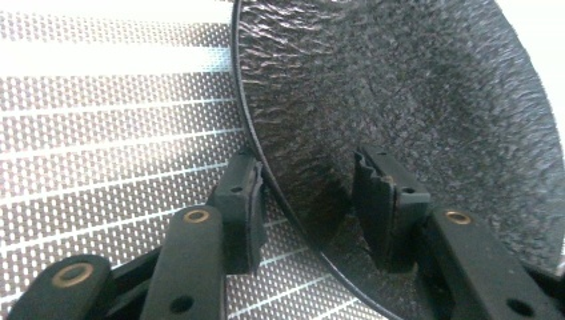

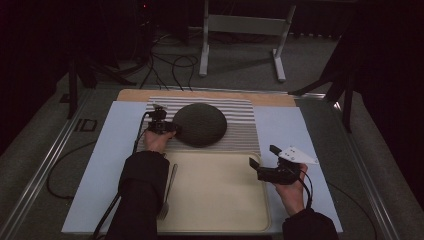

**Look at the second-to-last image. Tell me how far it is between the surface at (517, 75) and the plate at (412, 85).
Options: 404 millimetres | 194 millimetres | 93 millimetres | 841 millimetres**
93 millimetres

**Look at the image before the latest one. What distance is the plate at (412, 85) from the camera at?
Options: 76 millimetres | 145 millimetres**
145 millimetres

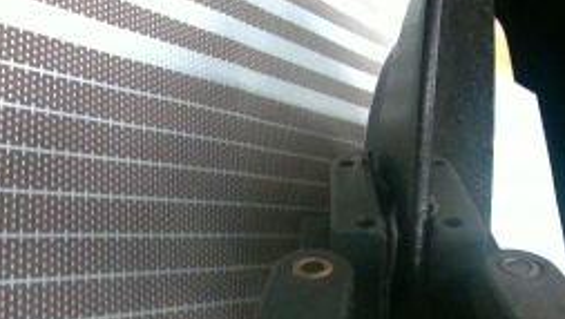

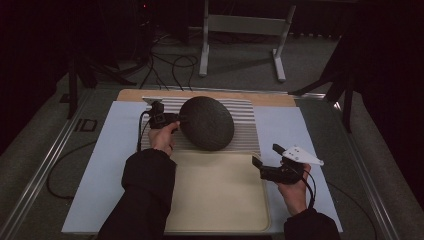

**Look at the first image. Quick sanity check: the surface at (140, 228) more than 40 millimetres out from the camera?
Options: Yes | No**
Yes

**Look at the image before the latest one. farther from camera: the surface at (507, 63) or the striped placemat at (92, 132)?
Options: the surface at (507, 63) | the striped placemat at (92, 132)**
the surface at (507, 63)

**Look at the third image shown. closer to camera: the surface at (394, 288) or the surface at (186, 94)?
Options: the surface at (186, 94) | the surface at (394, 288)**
the surface at (394, 288)

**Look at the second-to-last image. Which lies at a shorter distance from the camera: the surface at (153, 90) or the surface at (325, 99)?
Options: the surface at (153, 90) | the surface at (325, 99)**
the surface at (153, 90)

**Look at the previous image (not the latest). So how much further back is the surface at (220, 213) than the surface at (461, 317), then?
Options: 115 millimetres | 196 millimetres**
115 millimetres

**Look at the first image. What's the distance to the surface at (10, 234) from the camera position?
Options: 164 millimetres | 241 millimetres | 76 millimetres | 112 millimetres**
76 millimetres

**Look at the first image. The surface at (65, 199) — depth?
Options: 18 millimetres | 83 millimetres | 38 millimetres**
83 millimetres

